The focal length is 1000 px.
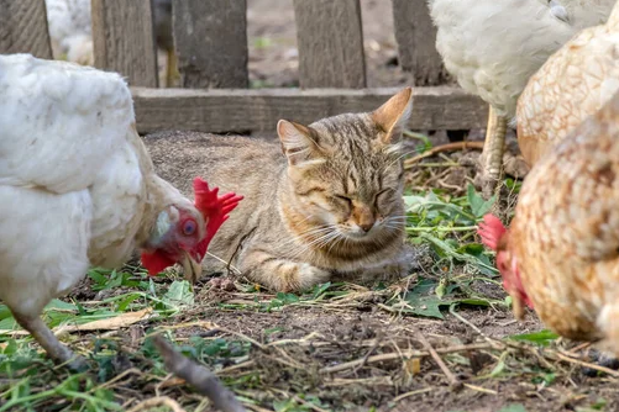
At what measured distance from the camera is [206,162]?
16.7ft

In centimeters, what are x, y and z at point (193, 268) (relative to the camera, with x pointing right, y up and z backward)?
(-44, -23, -376)

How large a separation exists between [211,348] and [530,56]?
2.24m

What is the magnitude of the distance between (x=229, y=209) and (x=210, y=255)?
31.0 inches

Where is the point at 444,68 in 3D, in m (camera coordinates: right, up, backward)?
(0.78, 0.79, -5.80)

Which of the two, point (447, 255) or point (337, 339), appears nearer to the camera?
point (337, 339)

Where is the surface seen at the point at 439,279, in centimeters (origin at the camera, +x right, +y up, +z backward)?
(57, -33, -445)

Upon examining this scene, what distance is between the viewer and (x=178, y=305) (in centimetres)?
418

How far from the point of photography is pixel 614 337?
8.91 ft

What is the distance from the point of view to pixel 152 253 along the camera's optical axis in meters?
3.74

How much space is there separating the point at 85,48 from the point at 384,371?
4187 mm

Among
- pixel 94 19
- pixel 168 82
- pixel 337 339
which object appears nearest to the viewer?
pixel 337 339

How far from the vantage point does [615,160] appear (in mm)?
2703

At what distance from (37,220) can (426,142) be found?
132 inches

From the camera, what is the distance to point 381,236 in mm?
4491

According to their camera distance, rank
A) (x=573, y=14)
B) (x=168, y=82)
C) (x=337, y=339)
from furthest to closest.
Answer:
(x=168, y=82) > (x=573, y=14) > (x=337, y=339)

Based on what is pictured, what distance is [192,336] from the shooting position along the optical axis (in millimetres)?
3725

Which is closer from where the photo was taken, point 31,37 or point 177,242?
point 177,242

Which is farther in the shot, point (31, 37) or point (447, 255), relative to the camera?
point (31, 37)

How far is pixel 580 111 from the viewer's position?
3836 mm

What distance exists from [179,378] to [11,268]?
60 centimetres

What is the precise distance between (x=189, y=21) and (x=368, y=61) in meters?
2.52

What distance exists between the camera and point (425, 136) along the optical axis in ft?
19.7
